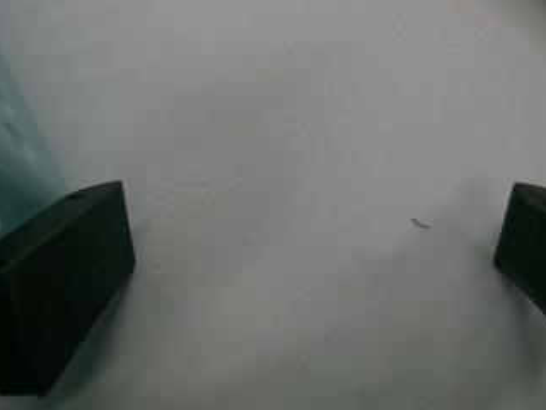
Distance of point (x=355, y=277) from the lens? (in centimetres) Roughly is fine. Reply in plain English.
Looking through the camera, point (x=355, y=277) is about 9 cm away.

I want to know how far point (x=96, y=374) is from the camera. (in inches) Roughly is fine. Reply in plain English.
The range from the camera to point (x=96, y=374) is 3 in.

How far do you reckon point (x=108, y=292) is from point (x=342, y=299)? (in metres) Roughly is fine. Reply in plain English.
distance from point (x=108, y=292) to point (x=342, y=299) is roughly 0.05 m

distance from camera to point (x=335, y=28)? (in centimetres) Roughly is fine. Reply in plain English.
The camera sees point (x=335, y=28) at a depth of 13 cm.

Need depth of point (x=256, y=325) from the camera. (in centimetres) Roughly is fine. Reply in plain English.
Point (x=256, y=325) appears at a camera distance of 9 cm.

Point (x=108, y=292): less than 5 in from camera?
yes

